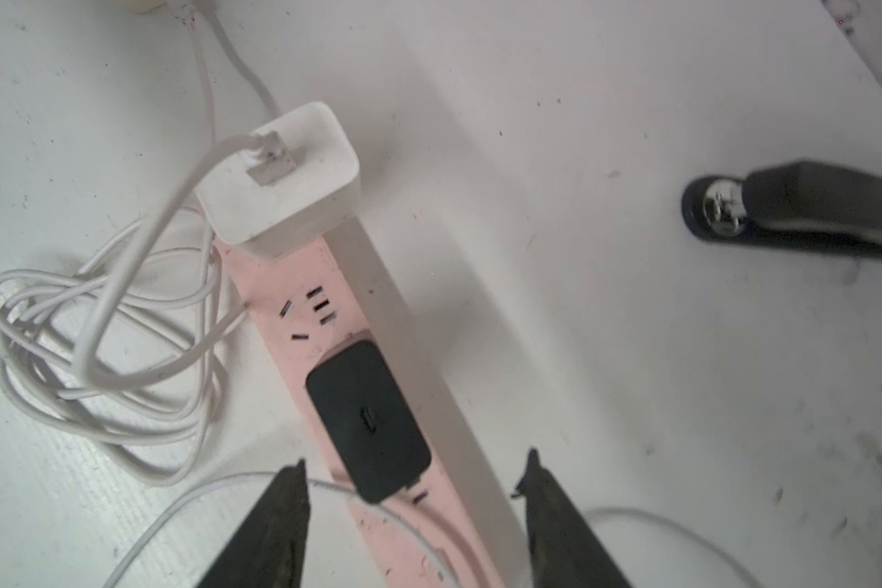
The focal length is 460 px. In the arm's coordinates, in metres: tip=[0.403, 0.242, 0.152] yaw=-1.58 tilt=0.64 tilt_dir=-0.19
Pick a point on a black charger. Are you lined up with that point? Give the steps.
Black charger: pixel (365, 415)
Where the gripper would land if lowered straight down: (388, 423)
Error right in the picture ≈ -0.008 m
Error up in the picture ≈ 0.002 m
Picture right, in the arm's axes = (cos(yaw), sin(yaw)) = (cos(-1.58), sin(-1.58)) = (-0.009, -1.000)
Picture up, in the arm's axes = (-sin(yaw), cos(yaw)) = (1.000, -0.009)
Move = error right × picture right + error up × picture up = -0.008 × (-0.009, -1.000) + 0.002 × (1.000, -0.009) = (0.002, 0.008) m
New position = tip + move = (0.403, 0.242) + (0.002, 0.008) = (0.405, 0.250) m
Distance to move = √(0.002² + 0.008²) = 0.008 m
Lined up (within 0.02 m)? 0.008 < 0.02, so yes
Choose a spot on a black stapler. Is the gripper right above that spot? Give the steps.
Black stapler: pixel (831, 214)
Where the gripper would land if lowered straight down: (388, 423)
Error right in the picture ≈ 0.204 m
Error up in the picture ≈ 0.077 m
Picture right, in the arm's axes = (cos(yaw), sin(yaw)) = (cos(-1.58), sin(-1.58)) = (-0.009, -1.000)
Picture up, in the arm's axes = (-sin(yaw), cos(yaw)) = (1.000, -0.009)
Move = error right × picture right + error up × picture up = 0.204 × (-0.009, -1.000) + 0.077 × (1.000, -0.009) = (0.075, -0.205) m
New position = tip + move = (0.403, 0.242) + (0.075, -0.205) = (0.478, 0.037) m
Distance to move = √(0.075² + (-0.205)²) = 0.218 m
Lined up (within 0.02 m)? 0.218 ≥ 0.02, so no
